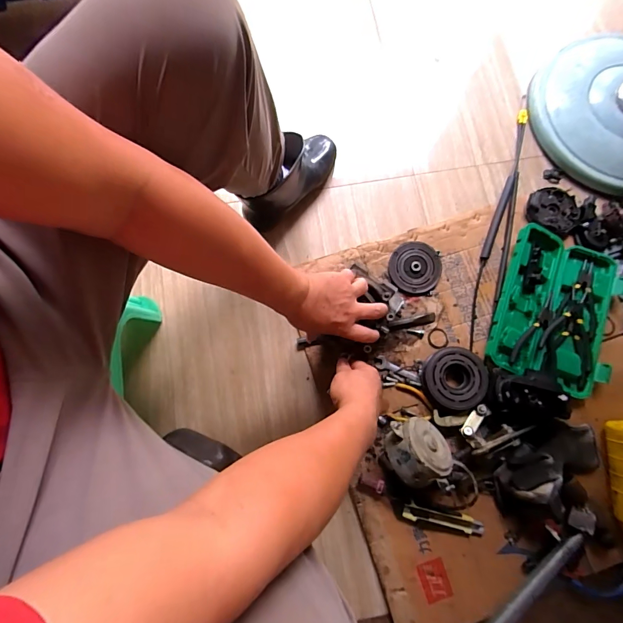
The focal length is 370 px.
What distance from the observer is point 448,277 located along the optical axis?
0.750m

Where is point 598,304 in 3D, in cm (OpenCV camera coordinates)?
(56.6, -1.3, 73.1)

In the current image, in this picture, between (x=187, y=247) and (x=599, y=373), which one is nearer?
(x=187, y=247)

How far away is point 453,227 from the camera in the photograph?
77.5 centimetres

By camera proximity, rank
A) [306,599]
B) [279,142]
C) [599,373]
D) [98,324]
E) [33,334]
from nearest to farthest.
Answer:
1. [306,599]
2. [33,334]
3. [98,324]
4. [279,142]
5. [599,373]

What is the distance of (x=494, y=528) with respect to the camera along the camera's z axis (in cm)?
65.7

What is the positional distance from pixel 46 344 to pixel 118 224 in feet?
0.495

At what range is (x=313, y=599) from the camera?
287 millimetres

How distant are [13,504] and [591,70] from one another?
4.206 feet

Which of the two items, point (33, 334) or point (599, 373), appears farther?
point (599, 373)

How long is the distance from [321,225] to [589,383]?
593mm

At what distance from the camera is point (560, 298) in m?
0.733

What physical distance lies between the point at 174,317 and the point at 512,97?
91.2cm

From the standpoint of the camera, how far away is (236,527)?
0.244m

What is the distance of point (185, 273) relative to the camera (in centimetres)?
37.3

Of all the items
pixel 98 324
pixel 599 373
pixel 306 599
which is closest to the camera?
pixel 306 599

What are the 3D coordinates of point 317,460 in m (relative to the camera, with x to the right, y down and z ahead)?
(0.006, 0.133, 0.330)

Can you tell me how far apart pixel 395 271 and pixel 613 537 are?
0.585 m

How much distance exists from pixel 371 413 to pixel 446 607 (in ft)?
1.459

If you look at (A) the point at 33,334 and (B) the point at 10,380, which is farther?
(A) the point at 33,334

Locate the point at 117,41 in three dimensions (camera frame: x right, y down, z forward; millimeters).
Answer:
(-141, -197, 269)

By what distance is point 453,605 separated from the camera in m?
0.626

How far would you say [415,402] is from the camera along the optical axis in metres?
0.699
